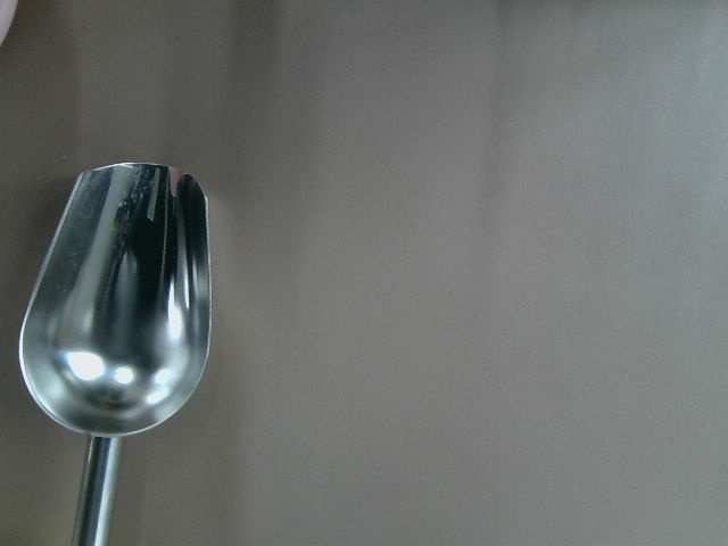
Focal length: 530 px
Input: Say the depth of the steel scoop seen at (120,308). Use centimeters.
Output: 29.0
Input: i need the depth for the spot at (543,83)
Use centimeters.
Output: 31.7
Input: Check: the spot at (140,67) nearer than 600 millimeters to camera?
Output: yep
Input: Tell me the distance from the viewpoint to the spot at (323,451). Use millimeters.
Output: 341
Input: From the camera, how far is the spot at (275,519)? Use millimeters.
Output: 345
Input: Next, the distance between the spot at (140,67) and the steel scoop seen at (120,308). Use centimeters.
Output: 13.8
